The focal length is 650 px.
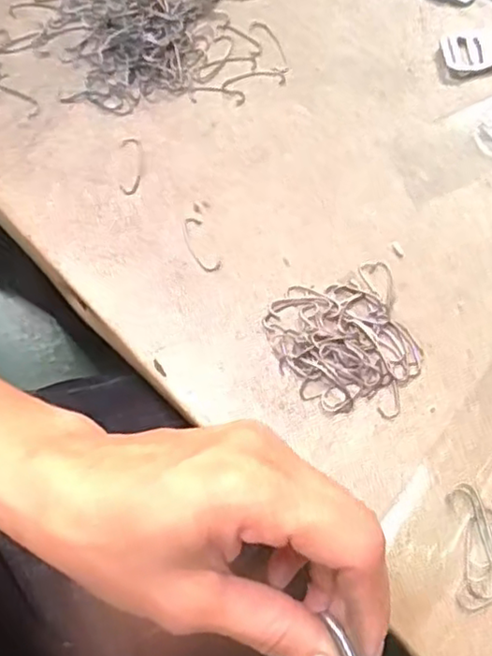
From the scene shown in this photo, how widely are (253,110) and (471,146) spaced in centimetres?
13.6

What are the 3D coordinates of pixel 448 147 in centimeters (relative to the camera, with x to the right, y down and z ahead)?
(12.3, -10.9, 39.7)

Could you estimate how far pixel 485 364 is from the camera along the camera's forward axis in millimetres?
353

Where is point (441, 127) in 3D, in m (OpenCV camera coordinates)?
(0.120, -0.123, 0.403)

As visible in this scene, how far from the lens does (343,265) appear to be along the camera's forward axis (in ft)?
1.225

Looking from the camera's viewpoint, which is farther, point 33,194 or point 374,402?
point 33,194

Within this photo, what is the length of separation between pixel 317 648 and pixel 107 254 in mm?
262

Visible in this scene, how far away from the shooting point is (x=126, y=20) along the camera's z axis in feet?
1.407

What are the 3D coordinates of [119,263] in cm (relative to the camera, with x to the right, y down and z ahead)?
(-7.3, -3.7, 38.9)

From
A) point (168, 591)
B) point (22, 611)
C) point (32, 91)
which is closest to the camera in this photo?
point (168, 591)

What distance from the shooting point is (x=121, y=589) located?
19.4cm

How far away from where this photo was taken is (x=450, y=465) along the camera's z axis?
336 mm

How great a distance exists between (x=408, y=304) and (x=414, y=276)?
0.69 inches

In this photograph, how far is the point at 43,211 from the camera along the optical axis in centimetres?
40.3

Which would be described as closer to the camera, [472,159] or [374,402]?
[374,402]

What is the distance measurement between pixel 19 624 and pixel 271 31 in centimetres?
38.1

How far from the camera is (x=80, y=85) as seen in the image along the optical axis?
1.409ft

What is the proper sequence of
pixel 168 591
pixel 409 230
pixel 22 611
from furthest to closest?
pixel 409 230, pixel 22 611, pixel 168 591

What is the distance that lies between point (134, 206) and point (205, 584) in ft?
0.848

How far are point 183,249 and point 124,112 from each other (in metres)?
0.102

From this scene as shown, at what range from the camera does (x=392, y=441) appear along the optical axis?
0.343m

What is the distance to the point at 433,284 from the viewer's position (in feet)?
1.200
